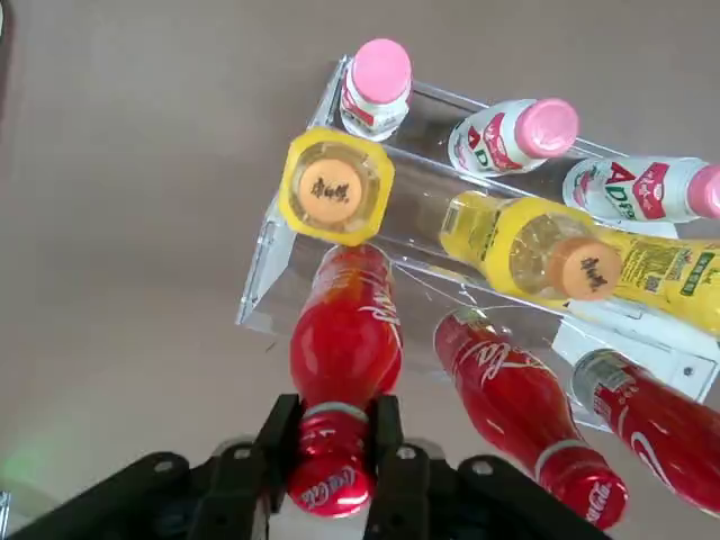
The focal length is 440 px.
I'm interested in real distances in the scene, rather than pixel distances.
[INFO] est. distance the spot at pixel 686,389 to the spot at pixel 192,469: 38.4 cm.
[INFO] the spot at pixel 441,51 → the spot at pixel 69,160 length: 43.4 cm.
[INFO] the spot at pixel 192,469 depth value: 10.9 cm.
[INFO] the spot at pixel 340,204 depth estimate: 19.7 cm.
